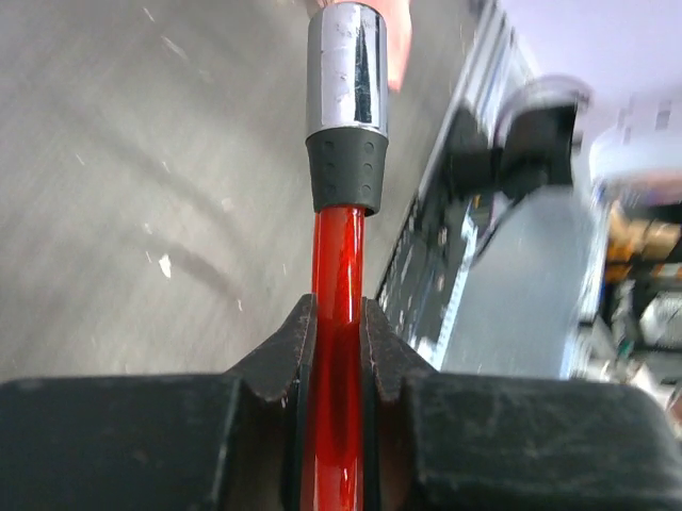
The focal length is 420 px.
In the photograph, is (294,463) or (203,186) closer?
(294,463)

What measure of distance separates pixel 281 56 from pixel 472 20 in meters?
0.36

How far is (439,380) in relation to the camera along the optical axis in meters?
0.04

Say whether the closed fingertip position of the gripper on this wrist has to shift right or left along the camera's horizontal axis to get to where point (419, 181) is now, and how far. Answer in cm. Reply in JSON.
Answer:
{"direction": "right", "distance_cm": 9.1}

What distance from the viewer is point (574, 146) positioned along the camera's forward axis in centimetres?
38.3

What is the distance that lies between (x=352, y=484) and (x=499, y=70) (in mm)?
655

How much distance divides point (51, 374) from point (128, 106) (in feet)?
0.56

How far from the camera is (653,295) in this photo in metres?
3.29

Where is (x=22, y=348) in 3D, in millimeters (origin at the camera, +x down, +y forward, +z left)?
(51, 229, 177)

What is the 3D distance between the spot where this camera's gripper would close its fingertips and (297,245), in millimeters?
213

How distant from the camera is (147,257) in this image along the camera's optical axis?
0.28 m

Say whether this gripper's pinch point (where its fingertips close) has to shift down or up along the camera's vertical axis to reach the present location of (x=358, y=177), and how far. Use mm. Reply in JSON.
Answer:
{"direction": "up", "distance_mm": 39}

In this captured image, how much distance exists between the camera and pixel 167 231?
28.6 cm

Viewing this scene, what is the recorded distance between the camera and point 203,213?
303 mm

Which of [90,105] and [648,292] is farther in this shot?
[648,292]

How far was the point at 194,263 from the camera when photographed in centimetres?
29.7

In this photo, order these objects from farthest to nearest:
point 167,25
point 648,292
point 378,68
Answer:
point 648,292, point 167,25, point 378,68

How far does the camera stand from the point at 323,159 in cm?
11.5

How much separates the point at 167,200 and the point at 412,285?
0.888 ft

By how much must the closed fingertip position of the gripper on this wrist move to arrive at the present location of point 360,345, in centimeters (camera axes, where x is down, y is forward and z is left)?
(0.5, -4.4, -0.7)

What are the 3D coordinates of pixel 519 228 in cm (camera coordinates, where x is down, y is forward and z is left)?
(-4.5, 63.3, -27.1)

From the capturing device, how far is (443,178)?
0.50 meters

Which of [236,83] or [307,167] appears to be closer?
[236,83]

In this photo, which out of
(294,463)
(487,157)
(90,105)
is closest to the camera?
(294,463)

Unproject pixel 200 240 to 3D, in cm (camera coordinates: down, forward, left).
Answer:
(-1.3, 30.1, 10.1)

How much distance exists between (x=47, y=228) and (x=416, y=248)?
13.33 inches

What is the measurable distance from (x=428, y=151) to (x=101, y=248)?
36.4 cm
